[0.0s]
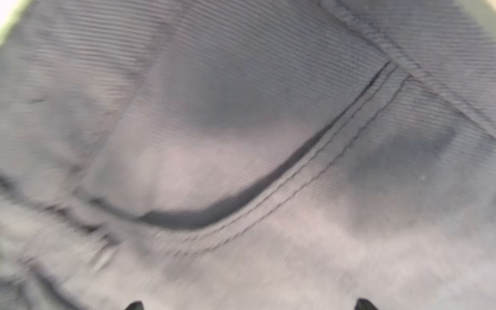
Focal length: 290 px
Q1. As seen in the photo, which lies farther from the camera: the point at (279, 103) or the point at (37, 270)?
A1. point at (37, 270)

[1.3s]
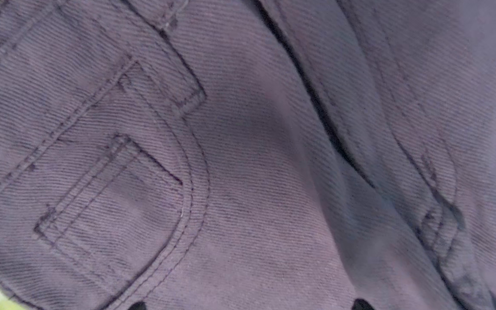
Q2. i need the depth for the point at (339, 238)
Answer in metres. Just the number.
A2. 0.120

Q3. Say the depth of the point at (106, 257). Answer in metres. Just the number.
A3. 0.131

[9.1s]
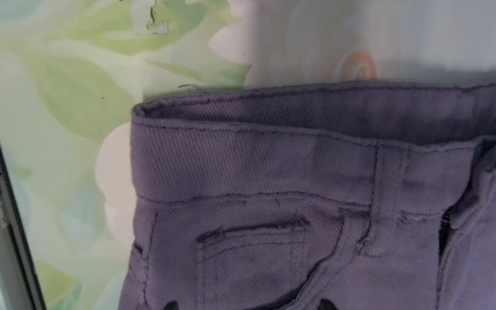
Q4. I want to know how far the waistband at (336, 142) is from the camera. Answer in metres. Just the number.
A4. 0.125

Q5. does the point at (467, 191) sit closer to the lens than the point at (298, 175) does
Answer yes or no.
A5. no

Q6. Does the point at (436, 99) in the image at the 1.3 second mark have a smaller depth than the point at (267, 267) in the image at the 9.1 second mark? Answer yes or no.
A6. yes

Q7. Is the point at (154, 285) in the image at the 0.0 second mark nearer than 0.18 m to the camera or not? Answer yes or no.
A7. yes

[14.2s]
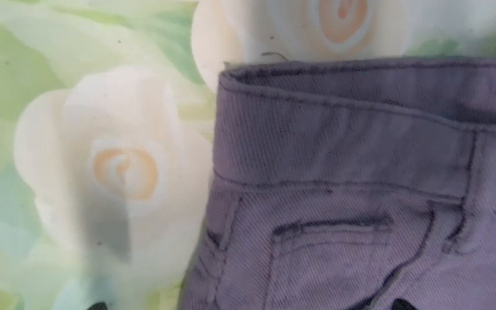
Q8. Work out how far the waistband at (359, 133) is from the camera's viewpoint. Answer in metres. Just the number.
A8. 0.110

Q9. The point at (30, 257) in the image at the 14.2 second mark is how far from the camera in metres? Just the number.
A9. 0.104

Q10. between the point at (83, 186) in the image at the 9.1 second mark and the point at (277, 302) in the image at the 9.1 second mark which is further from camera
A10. point at (277, 302) in the image at the 9.1 second mark

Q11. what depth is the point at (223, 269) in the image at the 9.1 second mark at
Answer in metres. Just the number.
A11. 0.129

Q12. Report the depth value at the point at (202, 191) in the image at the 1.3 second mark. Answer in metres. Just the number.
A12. 0.122

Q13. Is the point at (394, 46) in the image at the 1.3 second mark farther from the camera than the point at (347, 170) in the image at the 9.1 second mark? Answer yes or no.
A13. no

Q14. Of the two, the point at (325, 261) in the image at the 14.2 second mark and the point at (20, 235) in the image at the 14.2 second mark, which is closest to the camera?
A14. point at (20, 235) in the image at the 14.2 second mark

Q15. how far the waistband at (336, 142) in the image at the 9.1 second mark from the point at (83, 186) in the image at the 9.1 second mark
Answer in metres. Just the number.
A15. 0.108

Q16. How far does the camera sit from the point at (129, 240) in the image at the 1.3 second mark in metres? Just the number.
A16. 0.130

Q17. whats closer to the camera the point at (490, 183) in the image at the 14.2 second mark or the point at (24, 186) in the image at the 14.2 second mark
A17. point at (24, 186) in the image at the 14.2 second mark

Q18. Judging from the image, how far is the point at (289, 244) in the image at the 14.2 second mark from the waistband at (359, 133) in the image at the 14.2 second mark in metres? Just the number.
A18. 0.049

